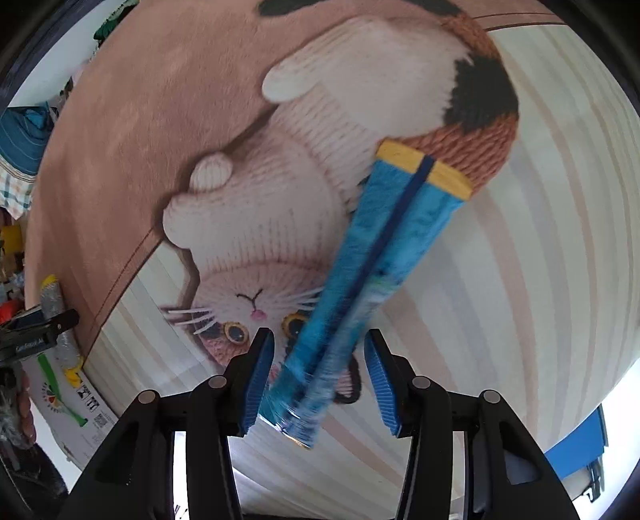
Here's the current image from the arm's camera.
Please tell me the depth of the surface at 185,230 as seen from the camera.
4.8 inches
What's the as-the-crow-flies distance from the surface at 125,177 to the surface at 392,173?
6.4 inches
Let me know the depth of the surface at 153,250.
5.2 inches
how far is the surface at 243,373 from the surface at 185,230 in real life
3.4 inches
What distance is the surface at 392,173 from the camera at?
3.6 inches
